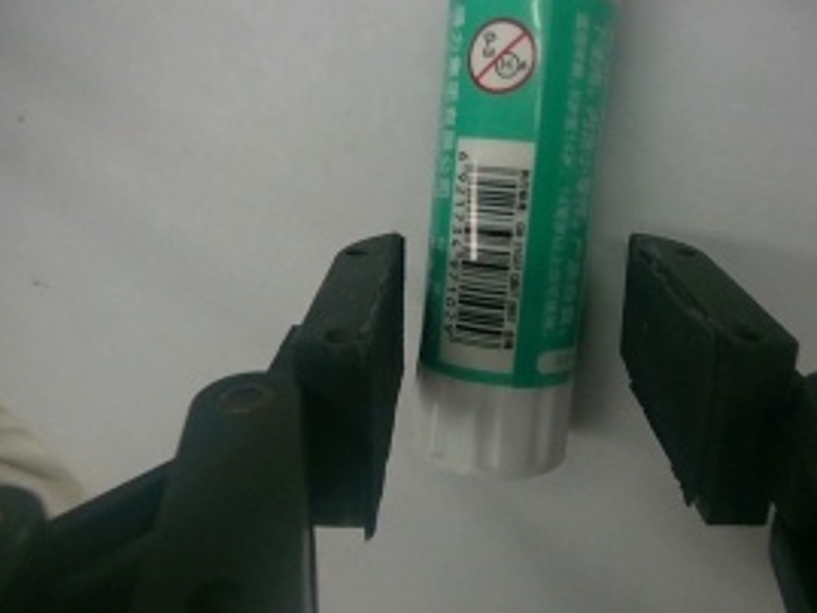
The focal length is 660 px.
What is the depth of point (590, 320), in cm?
11.3
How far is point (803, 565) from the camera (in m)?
0.062
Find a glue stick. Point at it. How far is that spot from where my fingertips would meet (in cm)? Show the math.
Where the fingertips would meet: pixel (509, 298), depth ≈ 11.2 cm
Glue stick: pixel (520, 159), depth ≈ 9.2 cm
Forward = object depth - fingertip depth = 9.2 - 11.2 = -2.0 cm
Right of the fingertips ≈ 0.0 cm
Down from the fingertips ≈ -2.1 cm
Straight-line distance = √(forward² + right² + down²) = √((-2.0)² + 0.0² + (-2.1)²) = 2.9 cm
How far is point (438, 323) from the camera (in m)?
0.089
